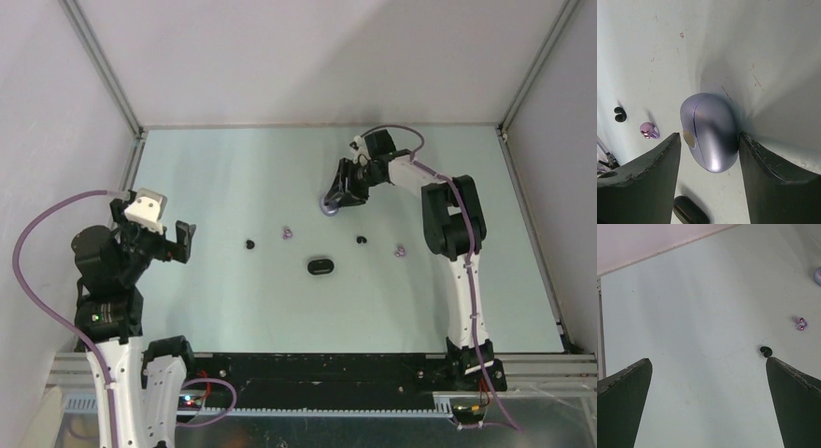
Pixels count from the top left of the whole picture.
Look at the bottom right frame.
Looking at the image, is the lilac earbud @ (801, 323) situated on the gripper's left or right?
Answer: right
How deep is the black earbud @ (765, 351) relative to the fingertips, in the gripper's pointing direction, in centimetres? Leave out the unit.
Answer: 16.9
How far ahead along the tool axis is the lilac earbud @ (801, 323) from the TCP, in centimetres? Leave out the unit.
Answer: 22.8
